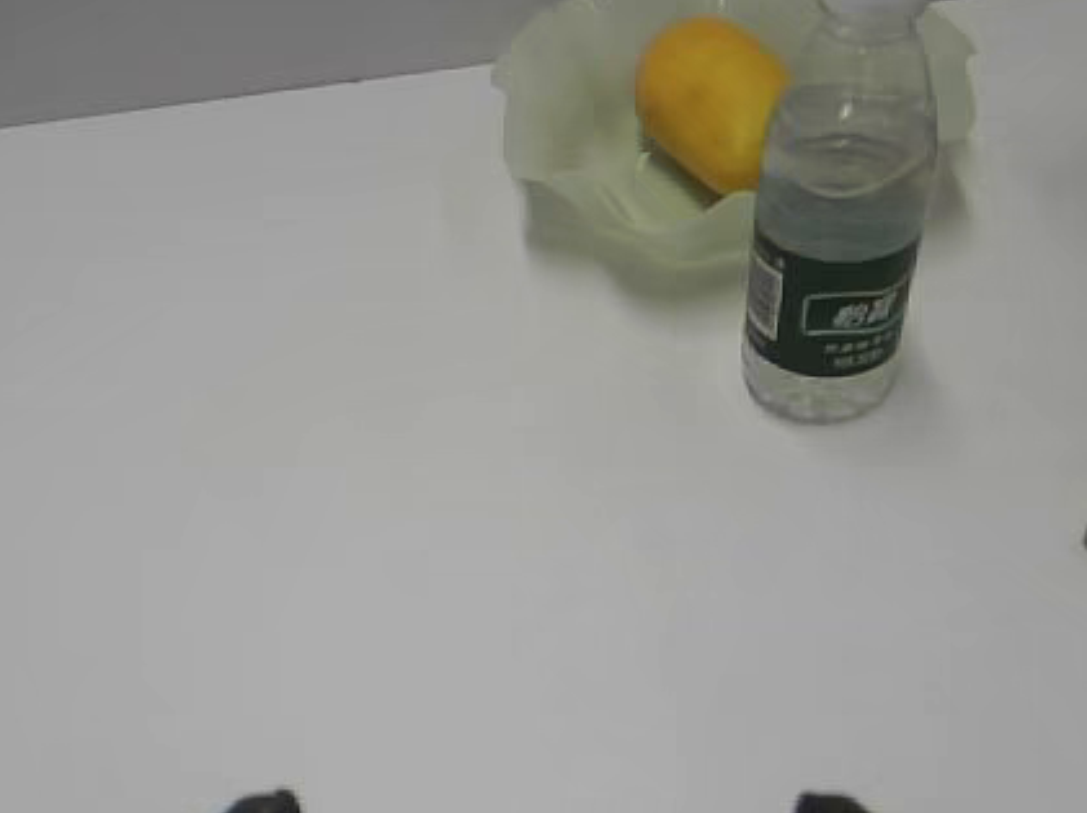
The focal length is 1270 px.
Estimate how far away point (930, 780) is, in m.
0.385
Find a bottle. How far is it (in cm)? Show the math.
Position in the image: (848, 179)
Endpoints: (759, 179), (925, 207)
Size in pixels = sqrt((925 - 759)**2 + (207 - 179)**2) = 168 px
Actual size ~ 5.5 cm
Depth = focal length * actual size / size in pixels = 1270 * 5.5 / 168 = 41.6 cm
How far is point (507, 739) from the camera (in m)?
0.406
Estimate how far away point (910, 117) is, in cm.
40.6
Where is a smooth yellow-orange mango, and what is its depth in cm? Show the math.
Position in the image: (708, 86)
Endpoints: (684, 168), (728, 22)
Size in pixels = sqrt((728 - 684)**2 + (168 - 22)**2) = 152 px
Actual size ~ 7.3 cm
Depth = focal length * actual size / size in pixels = 1270 * 7.3 / 152 = 61.0 cm
